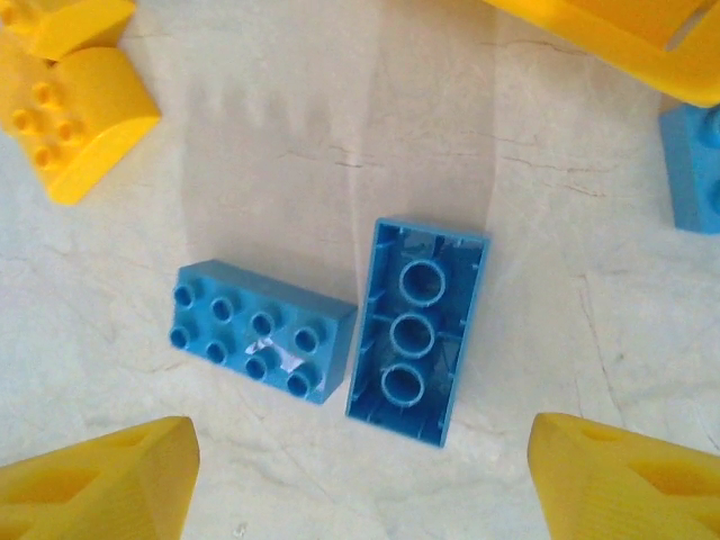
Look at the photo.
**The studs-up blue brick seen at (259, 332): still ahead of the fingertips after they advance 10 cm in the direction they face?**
No

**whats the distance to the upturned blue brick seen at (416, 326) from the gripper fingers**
Roughly 4.7 cm

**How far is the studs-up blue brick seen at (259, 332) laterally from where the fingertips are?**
3.3 cm left

